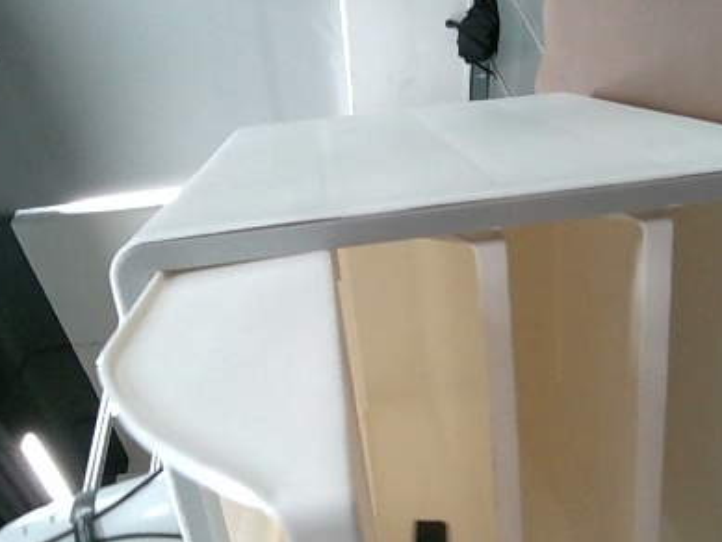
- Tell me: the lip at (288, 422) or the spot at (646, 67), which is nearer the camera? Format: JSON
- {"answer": "lip at (288, 422)"}
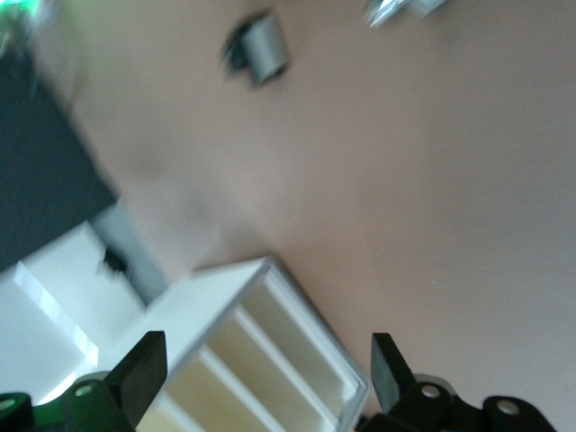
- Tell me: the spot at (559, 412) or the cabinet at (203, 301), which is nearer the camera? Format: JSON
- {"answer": "spot at (559, 412)"}
